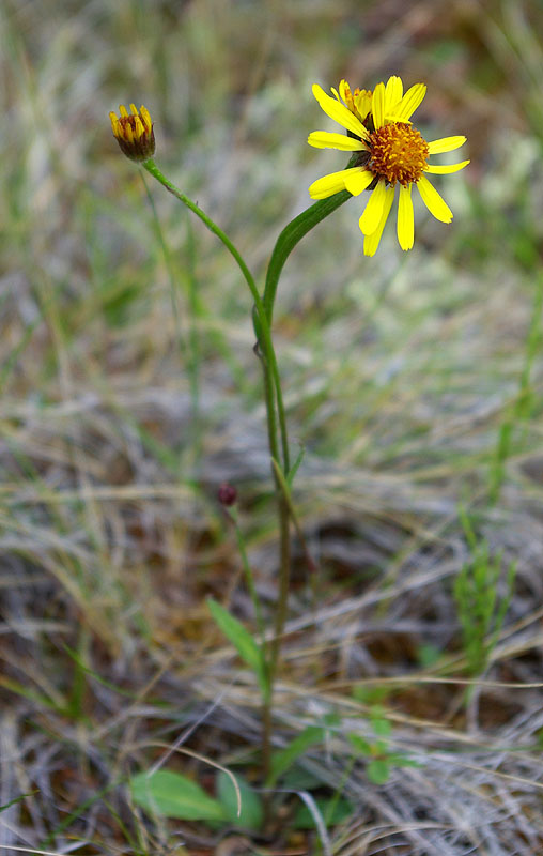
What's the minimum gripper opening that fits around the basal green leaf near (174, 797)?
1.0 centimetres

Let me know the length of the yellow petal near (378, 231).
1.4 centimetres

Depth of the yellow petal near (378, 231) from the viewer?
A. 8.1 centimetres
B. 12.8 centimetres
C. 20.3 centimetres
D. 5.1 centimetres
C

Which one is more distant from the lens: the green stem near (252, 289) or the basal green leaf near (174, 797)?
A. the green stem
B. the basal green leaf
B

